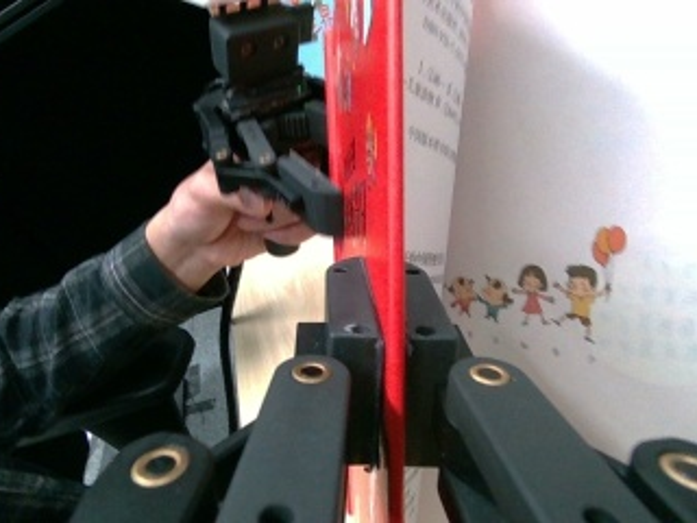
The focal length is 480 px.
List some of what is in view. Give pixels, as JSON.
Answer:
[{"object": "red cover", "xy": [375, 164]}]

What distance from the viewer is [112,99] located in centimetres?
102.4

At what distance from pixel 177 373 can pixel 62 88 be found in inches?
33.88

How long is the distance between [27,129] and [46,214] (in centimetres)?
19.5

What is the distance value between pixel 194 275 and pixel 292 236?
0.10 m

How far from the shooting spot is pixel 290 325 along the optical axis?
1.304 feet

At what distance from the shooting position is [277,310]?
0.42 metres

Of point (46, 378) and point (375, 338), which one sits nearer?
point (375, 338)

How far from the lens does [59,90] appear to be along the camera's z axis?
3.182 feet

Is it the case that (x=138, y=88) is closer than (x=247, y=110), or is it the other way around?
(x=247, y=110)

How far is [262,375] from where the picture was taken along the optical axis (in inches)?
14.41

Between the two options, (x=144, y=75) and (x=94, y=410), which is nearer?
(x=94, y=410)

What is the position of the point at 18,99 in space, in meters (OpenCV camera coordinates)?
(-0.685, -0.337, 0.940)

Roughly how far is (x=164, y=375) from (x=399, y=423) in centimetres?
37.5

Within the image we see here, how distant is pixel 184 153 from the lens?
44.84 inches

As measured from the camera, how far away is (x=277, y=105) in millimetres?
256

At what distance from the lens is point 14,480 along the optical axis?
0.33 m

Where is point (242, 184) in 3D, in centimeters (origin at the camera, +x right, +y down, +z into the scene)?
(-4.8, -3.5, 21.3)
